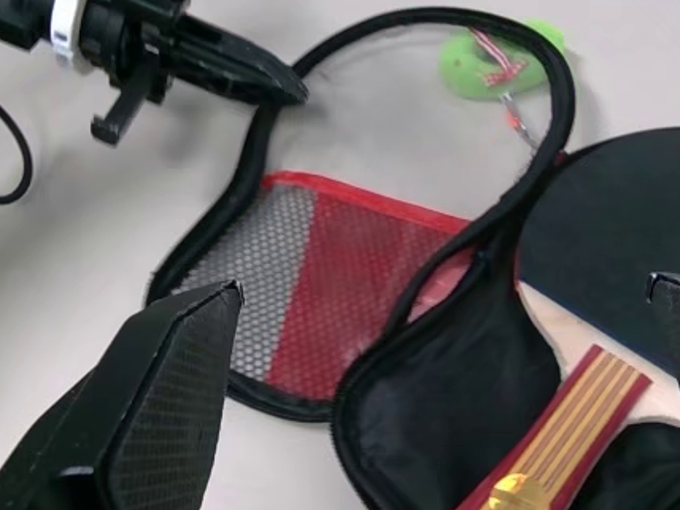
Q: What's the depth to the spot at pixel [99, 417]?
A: 6.7 centimeters.
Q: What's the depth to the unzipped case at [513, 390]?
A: 26.0 centimeters.
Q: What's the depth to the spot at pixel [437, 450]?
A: 24.6 centimeters.
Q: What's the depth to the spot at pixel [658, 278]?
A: 10.4 centimeters.
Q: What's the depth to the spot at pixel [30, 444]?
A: 6.6 centimeters.
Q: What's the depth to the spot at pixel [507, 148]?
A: 35.1 centimeters.
